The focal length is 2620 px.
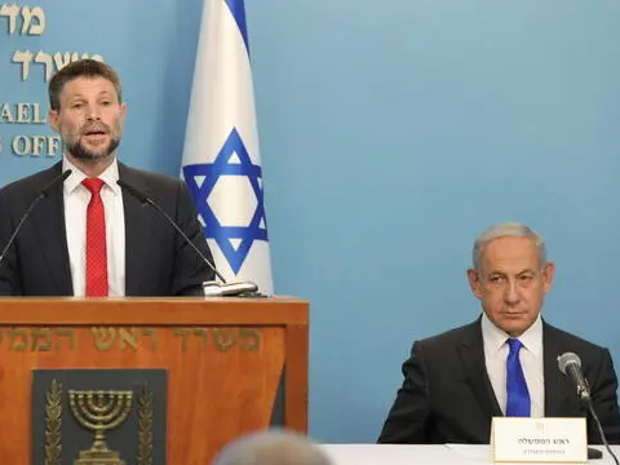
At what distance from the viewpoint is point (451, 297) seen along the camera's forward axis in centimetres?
1160

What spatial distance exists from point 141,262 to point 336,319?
175 inches

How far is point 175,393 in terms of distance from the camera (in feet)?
16.5

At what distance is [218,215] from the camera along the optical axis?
1036 cm

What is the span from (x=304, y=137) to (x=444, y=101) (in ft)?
2.20

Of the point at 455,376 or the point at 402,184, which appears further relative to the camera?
the point at 402,184

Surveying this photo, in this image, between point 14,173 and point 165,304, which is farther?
point 14,173

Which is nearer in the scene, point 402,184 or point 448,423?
point 448,423

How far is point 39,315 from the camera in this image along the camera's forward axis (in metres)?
4.97

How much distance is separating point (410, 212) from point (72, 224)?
4.37 meters

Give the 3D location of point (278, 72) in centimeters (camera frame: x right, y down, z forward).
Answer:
(-14, -69, 1133)

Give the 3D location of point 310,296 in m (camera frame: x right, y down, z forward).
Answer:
(0.00, 0.28, 11.38)

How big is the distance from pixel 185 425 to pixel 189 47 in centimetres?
631

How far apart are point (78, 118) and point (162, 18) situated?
3.61 meters

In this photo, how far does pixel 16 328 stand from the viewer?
4978 mm

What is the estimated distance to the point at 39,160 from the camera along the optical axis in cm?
1092

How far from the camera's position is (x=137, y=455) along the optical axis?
4.98 m

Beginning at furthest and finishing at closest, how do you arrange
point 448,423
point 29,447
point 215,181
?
point 215,181 > point 448,423 > point 29,447

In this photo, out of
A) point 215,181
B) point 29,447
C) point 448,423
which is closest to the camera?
point 29,447

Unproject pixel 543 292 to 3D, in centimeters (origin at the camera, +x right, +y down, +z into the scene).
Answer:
(75, 19, 848)

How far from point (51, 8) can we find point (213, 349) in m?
6.06

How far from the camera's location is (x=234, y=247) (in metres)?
10.3

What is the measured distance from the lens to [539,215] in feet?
38.3
